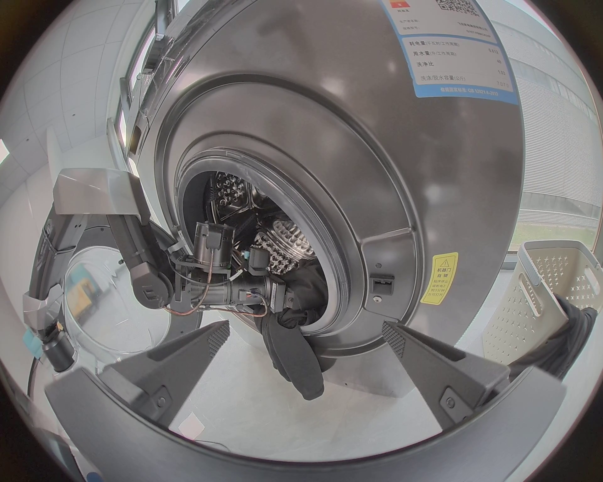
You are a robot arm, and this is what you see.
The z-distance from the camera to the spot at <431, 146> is 6.6 centimeters.
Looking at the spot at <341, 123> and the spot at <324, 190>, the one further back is the spot at <324, 190>.
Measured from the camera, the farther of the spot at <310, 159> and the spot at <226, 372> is the spot at <226, 372>.
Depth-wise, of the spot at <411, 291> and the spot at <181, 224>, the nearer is the spot at <411, 291>.
